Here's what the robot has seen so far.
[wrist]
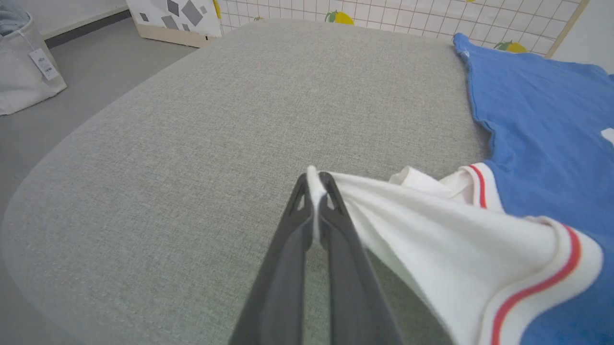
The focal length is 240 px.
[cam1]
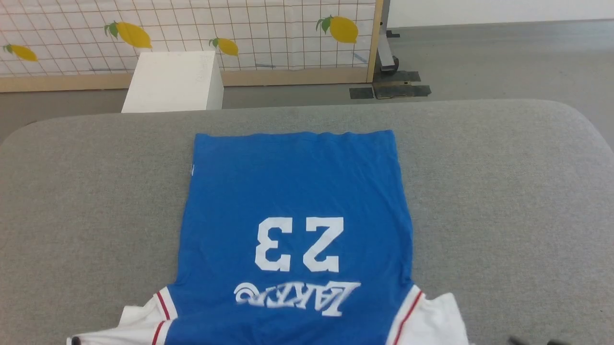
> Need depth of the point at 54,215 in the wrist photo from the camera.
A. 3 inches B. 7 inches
B
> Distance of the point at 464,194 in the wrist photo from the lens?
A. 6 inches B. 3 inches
A
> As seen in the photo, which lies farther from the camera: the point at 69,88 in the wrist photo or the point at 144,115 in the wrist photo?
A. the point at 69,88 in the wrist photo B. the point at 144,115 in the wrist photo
A
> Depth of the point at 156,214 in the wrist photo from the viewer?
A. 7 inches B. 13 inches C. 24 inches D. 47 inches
A
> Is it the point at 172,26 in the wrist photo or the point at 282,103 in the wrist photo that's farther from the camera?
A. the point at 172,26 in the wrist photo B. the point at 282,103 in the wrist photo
A
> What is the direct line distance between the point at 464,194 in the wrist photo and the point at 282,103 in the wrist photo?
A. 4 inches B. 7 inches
B
